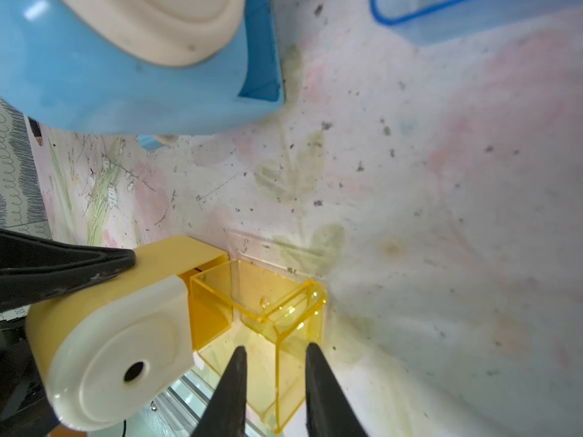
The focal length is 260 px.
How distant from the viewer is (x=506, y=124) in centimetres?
7.1

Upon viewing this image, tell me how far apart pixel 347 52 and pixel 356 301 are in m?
0.087

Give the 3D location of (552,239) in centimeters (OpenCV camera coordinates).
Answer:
(6.7, 0.5, 7.1)

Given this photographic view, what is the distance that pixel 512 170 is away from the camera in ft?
0.237

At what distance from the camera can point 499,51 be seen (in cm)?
6.8

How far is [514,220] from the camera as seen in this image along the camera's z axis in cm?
7.4

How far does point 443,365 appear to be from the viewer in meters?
0.093

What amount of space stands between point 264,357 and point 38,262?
126 mm

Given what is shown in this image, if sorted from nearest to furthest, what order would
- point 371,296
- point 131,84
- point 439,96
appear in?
point 131,84
point 439,96
point 371,296

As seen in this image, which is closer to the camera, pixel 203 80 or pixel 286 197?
pixel 203 80

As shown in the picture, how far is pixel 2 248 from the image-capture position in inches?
4.43

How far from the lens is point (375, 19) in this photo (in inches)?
3.22

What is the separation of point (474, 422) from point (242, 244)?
11.3cm

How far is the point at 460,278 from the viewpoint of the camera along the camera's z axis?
85 mm

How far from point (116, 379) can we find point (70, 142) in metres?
0.306

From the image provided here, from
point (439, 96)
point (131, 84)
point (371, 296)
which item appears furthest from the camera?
point (371, 296)

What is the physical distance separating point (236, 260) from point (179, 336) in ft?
0.148

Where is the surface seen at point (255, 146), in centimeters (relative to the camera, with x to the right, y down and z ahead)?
(-1.8, -3.2, 12.1)

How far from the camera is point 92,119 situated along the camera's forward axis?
7.1 cm

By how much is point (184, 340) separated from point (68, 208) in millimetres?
361

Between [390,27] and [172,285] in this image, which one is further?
[172,285]

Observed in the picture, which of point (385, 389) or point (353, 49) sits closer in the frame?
point (353, 49)

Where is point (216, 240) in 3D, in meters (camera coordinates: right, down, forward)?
(-0.047, 0.012, 0.154)
